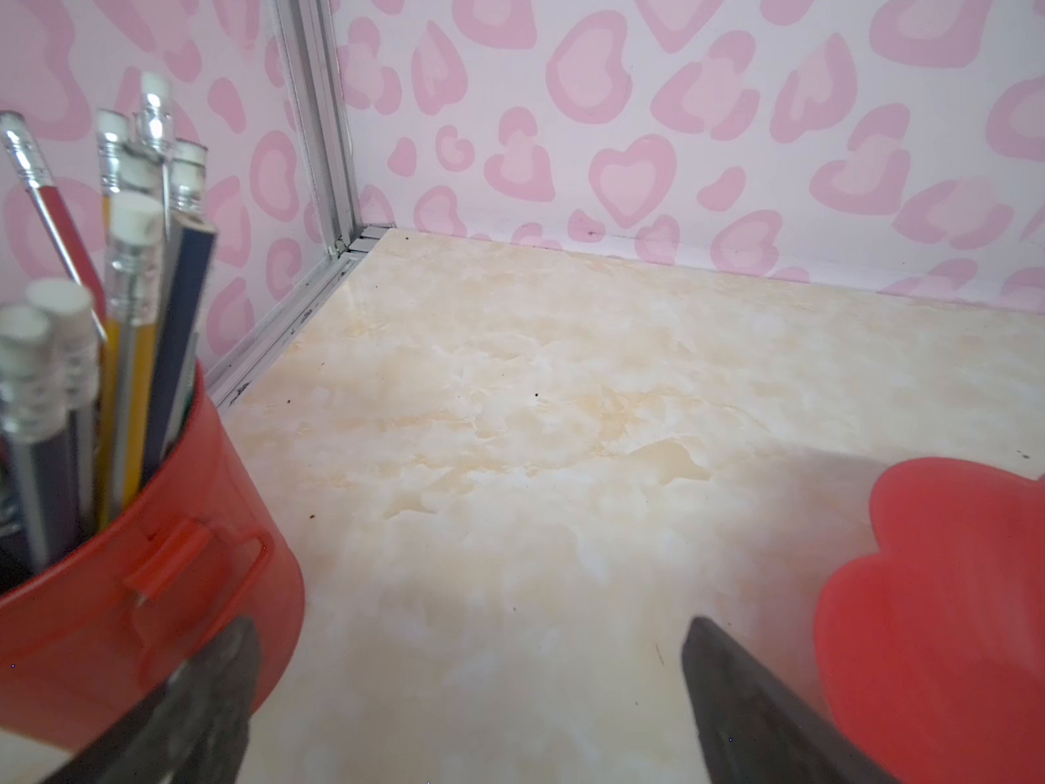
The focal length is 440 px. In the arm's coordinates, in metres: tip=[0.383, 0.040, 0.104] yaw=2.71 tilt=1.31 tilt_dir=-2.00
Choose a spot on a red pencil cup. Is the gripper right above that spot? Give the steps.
Red pencil cup: at (53, 659)
Going straight down, the gripper lands at: (462, 755)
Gap right in the image ≈ -0.091 m
Gap up in the image ≈ 0.000 m
Image right, in the arm's axes = (cos(yaw), sin(yaw)) = (cos(2.71), sin(2.71)) = (-0.908, 0.418)
Image up, in the arm's axes = (-sin(yaw), cos(yaw)) = (-0.418, -0.908)
Move = gap right × image right + gap up × image up = -0.091 × (-0.908, 0.418) + 0.000 × (-0.418, -0.908) = (0.083, -0.038) m
Target = tip + move = (0.383, 0.040) + (0.083, -0.038) = (0.466, 0.002) m
Distance to move = √(0.083² + (-0.038)²) = 0.091 m
Lined up (within 0.02 m)? 0.091 ≥ 0.02, so no
